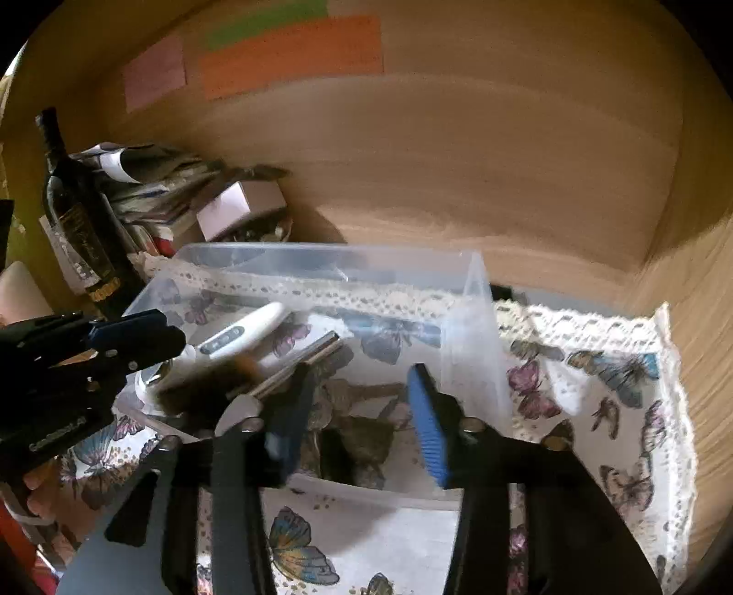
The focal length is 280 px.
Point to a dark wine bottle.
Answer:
(78,220)

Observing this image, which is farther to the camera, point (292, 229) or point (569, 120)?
point (292, 229)

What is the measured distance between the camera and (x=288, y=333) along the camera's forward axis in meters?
0.24

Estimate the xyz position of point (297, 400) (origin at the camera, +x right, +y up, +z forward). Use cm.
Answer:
(-2.1, -3.2, 8.9)

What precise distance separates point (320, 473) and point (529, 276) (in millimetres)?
283

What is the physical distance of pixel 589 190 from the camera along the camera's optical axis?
7.43 inches

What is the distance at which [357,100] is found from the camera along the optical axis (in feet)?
0.68

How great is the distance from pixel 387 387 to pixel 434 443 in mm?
121

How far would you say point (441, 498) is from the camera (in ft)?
0.27

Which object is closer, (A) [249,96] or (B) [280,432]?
(B) [280,432]

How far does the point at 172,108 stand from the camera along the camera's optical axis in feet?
0.78

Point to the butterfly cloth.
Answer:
[595,411]

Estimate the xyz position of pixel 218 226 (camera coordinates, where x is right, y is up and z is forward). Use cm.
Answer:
(-14.2, 7.8, 25.3)

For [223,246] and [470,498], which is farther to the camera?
[223,246]

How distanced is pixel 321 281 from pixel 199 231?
0.15 metres

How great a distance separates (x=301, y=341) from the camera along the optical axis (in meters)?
0.23

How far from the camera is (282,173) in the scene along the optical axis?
28.0cm

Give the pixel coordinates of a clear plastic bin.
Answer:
(476, 321)

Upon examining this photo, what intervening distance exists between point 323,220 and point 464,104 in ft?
0.64

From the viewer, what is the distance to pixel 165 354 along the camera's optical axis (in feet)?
0.42
